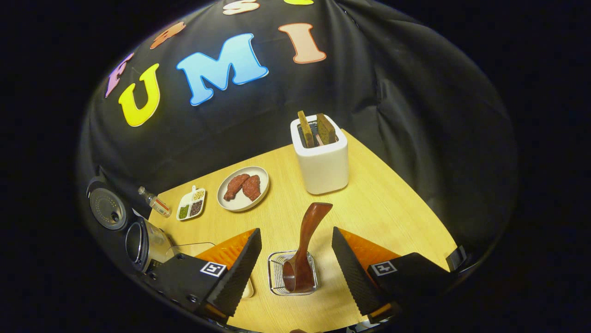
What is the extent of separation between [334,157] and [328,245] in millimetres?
225

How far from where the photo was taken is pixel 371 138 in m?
0.744

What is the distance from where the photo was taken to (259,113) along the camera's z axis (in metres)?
0.580

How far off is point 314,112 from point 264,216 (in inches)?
21.79

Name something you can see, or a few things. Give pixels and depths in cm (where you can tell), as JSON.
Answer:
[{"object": "small wire chopstick holder", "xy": [277, 273]}, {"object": "pale wooden table", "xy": [378, 208], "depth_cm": 31.6}, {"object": "reddish-brown wooden spoon", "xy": [304, 245]}]

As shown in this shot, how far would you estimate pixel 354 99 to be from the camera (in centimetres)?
64.2

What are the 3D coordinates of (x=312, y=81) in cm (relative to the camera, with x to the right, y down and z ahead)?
(7.2, -45.1, 55.3)

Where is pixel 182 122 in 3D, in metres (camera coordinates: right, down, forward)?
(-0.512, -0.243, 0.483)

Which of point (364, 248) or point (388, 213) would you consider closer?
point (364, 248)

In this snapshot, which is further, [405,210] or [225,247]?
[405,210]

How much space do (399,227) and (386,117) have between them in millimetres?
654

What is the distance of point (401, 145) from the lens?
0.638 metres

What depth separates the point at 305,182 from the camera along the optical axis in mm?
381

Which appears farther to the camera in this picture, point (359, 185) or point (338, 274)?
point (359, 185)

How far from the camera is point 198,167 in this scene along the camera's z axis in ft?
2.081

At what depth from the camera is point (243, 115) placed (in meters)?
0.565

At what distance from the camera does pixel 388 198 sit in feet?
1.072

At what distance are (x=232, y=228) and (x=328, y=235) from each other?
275 mm
